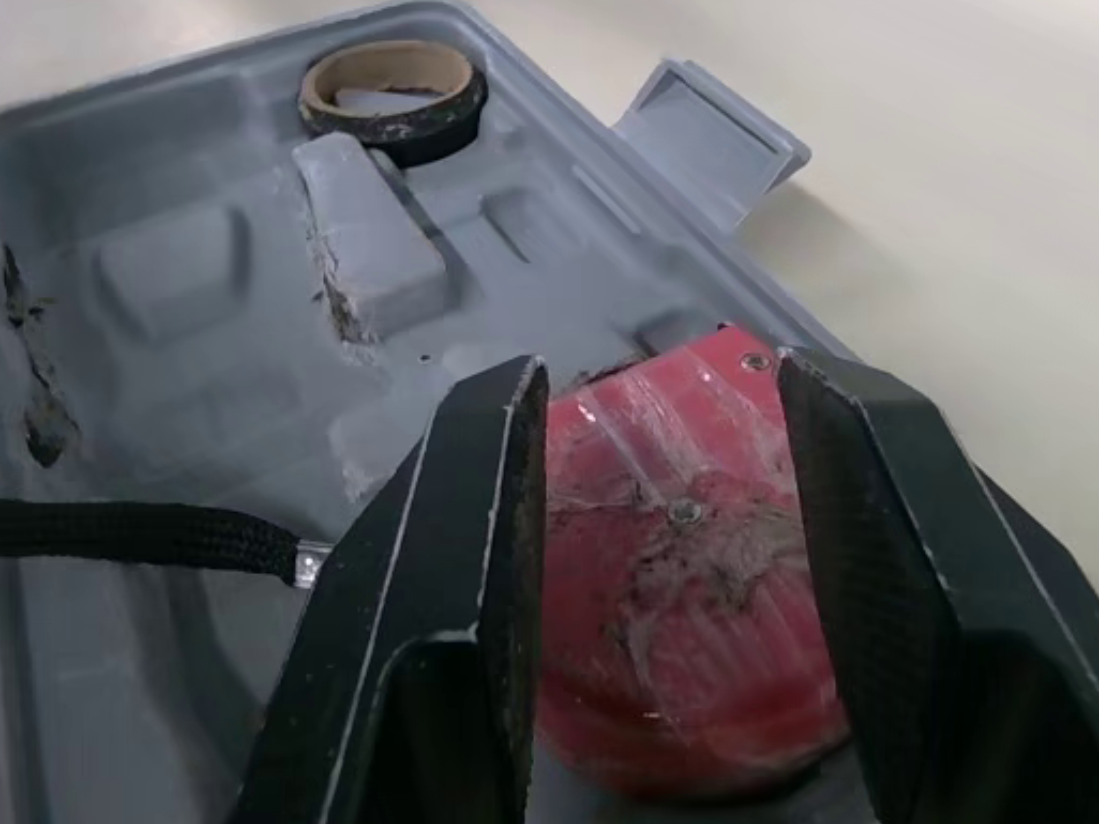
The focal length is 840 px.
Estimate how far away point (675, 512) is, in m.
0.113
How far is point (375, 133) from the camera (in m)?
0.196
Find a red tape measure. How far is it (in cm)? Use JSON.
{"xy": [690, 611], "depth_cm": 10.4}
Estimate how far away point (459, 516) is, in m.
0.065
